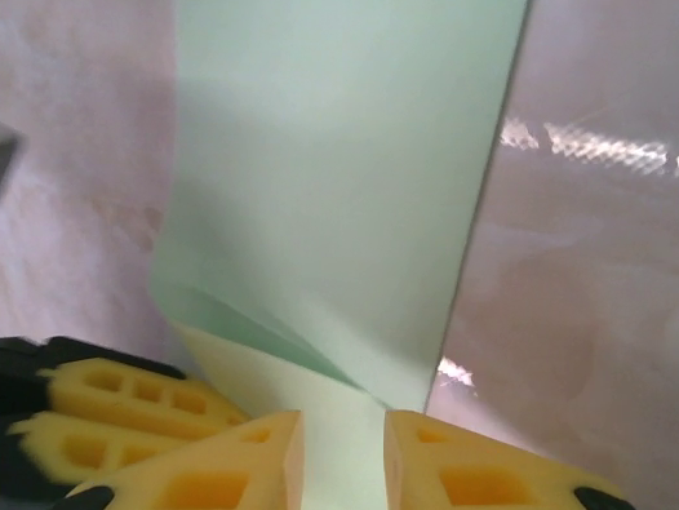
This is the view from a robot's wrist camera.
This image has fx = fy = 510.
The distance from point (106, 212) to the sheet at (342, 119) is 111mm.
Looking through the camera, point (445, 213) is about 96mm away.
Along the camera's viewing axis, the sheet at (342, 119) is 107mm out.
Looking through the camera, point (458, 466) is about 70mm away.
